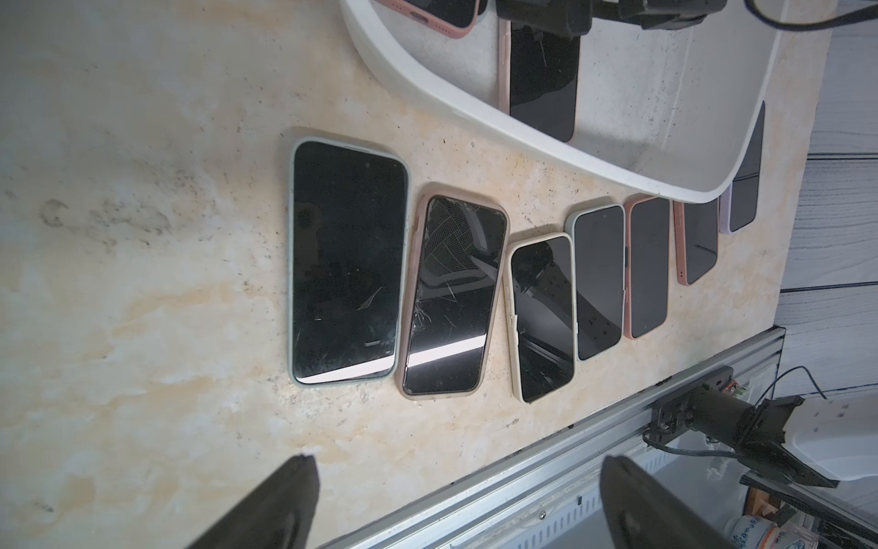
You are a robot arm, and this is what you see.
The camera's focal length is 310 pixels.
the phone near <349, 181> distance to camera (inches) = 7.7
the phone near <349, 181> breadth (inches) = 2.9
lens-to-white storage box near <672, 88> distance (inches) = 12.0
